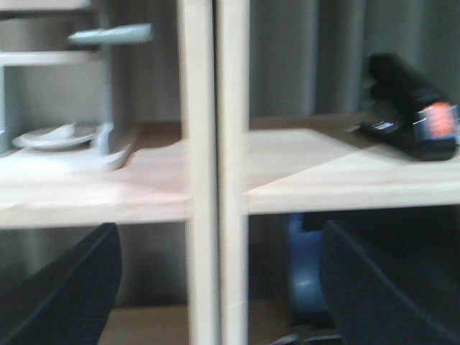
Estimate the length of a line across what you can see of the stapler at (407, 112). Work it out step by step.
True size ≈ 7.8 cm
Edges: (392, 146), (424, 78)
Apparent size = √((424 − 392)² + (146 − 78)²) = 75 px
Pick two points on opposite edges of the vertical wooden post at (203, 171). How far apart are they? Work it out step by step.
True size ≈ 2.1 cm
Edges: (188, 172), (216, 171)
Apparent size = √((216 − 188)² + (172 − 171)²) = 28 px
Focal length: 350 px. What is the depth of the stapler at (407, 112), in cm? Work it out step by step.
Depth = focal length × true size / apparent size = 350 × 7.8 / 75 = 36.4 cm
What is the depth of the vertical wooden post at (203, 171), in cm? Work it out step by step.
Depth = focal length × true size / apparent size = 350 × 2.1 / 28 = 26.2 cm
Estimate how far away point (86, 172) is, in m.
0.343
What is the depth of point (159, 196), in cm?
28.8
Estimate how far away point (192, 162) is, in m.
0.254
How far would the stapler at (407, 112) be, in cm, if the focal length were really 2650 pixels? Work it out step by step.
Depth = focal length × true size / apparent size = 2650 × 7.8 / 75 = 275.6 cm
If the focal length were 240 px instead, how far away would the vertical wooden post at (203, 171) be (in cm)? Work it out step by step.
Depth = focal length × true size / apparent size = 240 × 2.1 / 28 = 18.0 cm
